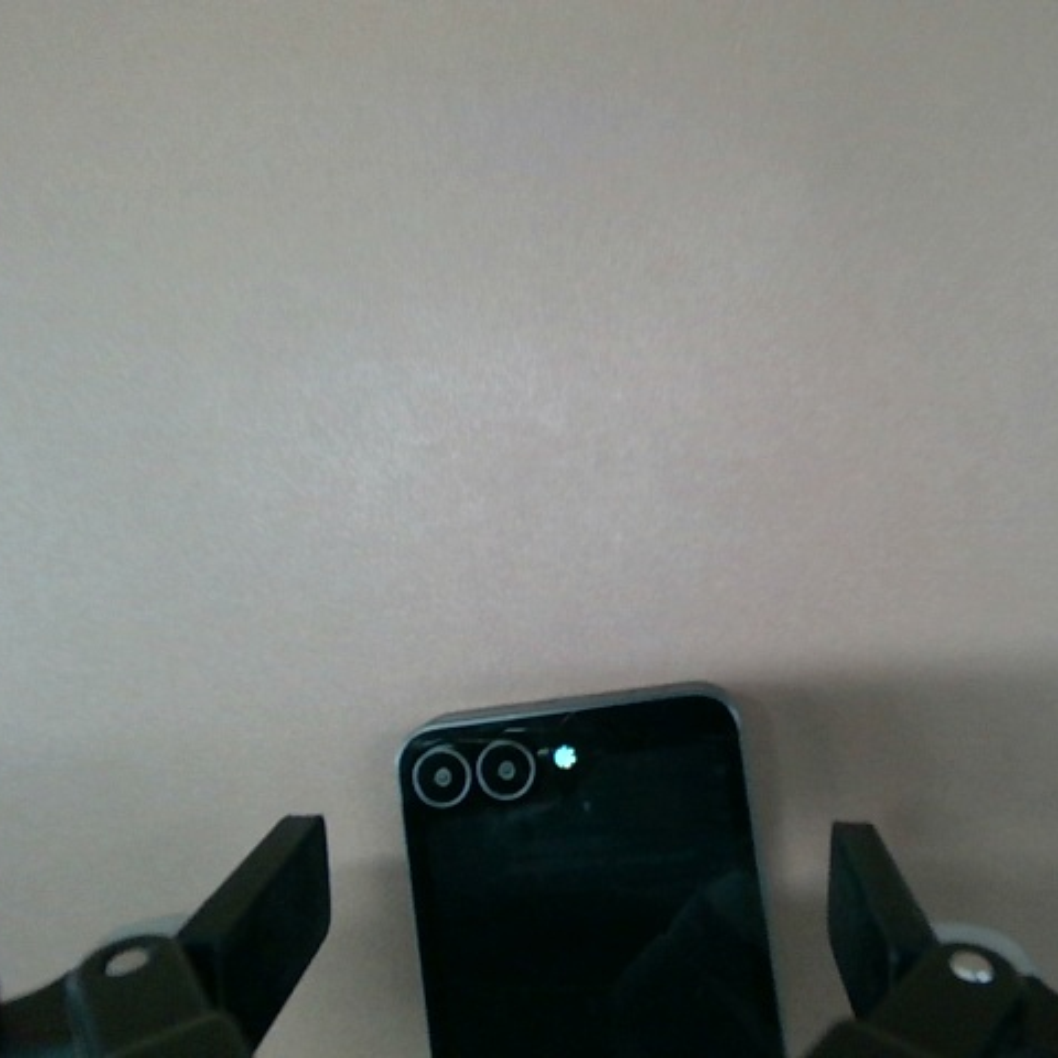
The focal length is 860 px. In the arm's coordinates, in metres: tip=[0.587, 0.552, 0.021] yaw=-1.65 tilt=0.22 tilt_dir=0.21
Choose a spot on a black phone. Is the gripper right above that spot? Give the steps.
Black phone: at (589, 893)
Spot straight below the gripper: (594, 824)
Error right in the image ≈ -0.001 m
Error up in the image ≈ -0.014 m
Image right, in the arm's axes = (cos(yaw), sin(yaw)) = (cos(-1.65), sin(-1.65)) = (-0.079, -0.997)
Image up, in the arm's axes = (-sin(yaw), cos(yaw)) = (0.997, -0.079)
Move = error right × image right + error up × image up = -0.001 × (-0.079, -0.997) + (-0.014) × (0.997, -0.079) = (-0.014, 0.002) m
Target = tip + move = (0.587, 0.552) + (-0.014, 0.002) = (0.573, 0.554) m
Length of the move = √((-0.014)² + 0.002²) = 0.014 m
Lined up (within 0.02 m)? 0.014 < 0.02, so yes
